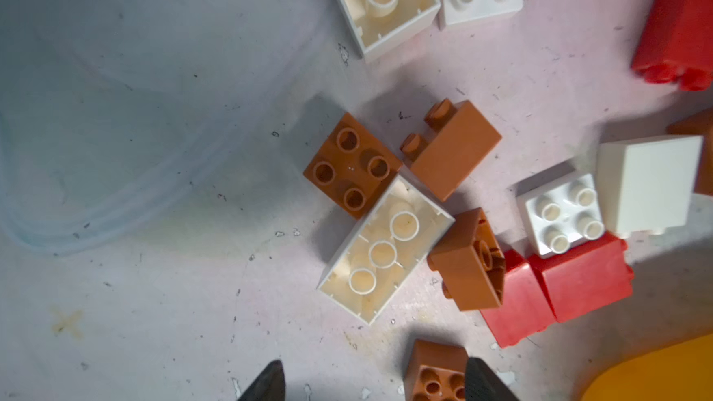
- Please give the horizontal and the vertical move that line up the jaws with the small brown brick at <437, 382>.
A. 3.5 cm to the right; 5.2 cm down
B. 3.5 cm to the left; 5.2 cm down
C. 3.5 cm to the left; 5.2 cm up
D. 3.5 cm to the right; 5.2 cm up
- A
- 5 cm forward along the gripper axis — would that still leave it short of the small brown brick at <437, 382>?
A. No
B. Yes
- A
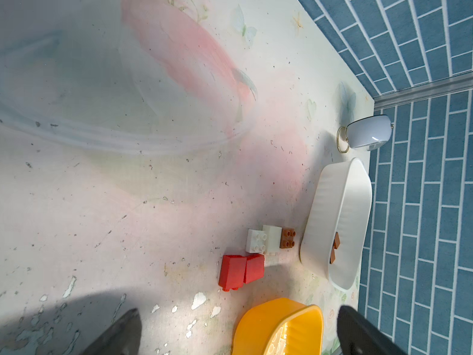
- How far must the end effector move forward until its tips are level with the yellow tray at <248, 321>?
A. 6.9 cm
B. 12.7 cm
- B
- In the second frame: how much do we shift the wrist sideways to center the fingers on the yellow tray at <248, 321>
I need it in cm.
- 1.6 cm to the right
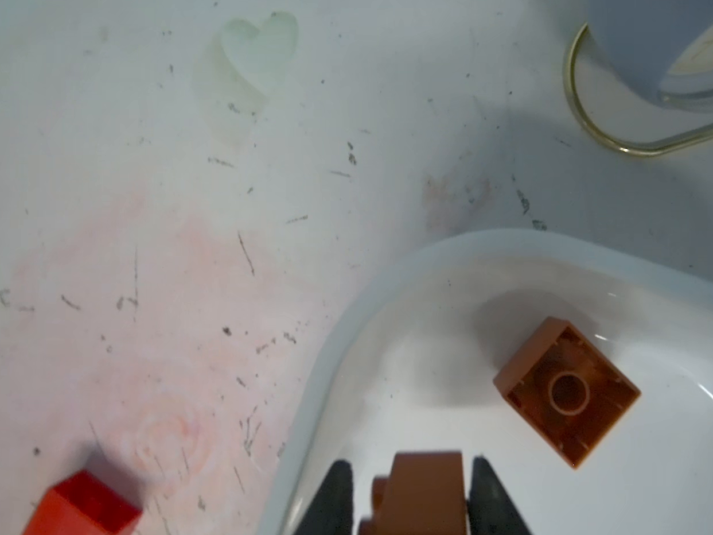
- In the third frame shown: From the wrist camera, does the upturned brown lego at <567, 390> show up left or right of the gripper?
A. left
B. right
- B
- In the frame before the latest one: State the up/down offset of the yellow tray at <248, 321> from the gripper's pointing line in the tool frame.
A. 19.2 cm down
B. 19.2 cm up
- A
